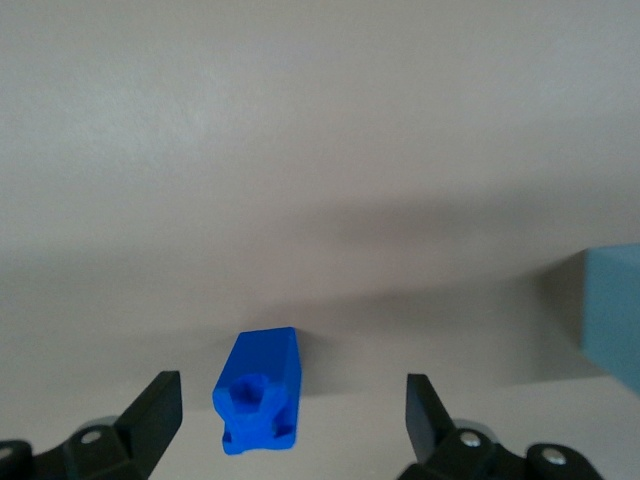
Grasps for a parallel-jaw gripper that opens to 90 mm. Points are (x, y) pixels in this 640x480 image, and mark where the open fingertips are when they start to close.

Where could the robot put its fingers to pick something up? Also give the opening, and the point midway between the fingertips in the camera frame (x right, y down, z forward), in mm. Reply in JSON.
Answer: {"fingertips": [[207, 404], [309, 392]], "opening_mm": 69, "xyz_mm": [-44, 105, 255]}

